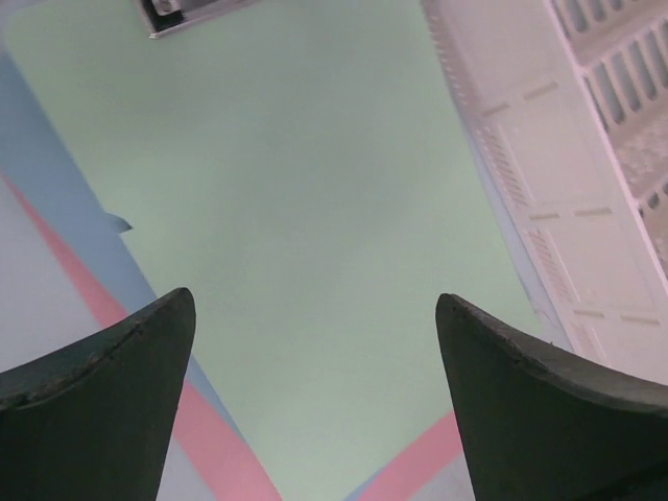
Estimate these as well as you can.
What depth would a depth sensor at the camera report for the pink sheet @ (400, 461)?
a. 29.3 cm
b. 19.2 cm

a

The surface at (42, 334): less than 50 cm from camera?
a. Yes
b. No

a

Could you estimate how far the surface at (115, 242) is from the camera?
a. 2.9 cm
b. 5.8 cm
c. 11.4 cm
d. 22.7 cm

d

Which of the surface at (546, 272) and the surface at (217, 377) is at the front, depth-wise?
a. the surface at (217, 377)
b. the surface at (546, 272)

a

What's the camera's distance to the surface at (168, 133)?
a. 34.9 cm
b. 10.1 cm
c. 15.3 cm
d. 23.1 cm

d

Distance, the pink sheet @ (400, 461) to the surface at (81, 58)?
a. 29.7 cm
b. 45.1 cm

a

depth of the surface at (597, 283)
a. 94.5 cm
b. 30.5 cm
c. 53.7 cm

b

How far off is the surface at (81, 58) from whoever took this picture?
a. 21.5 cm
b. 45.5 cm
c. 4.8 cm
d. 10.2 cm

a

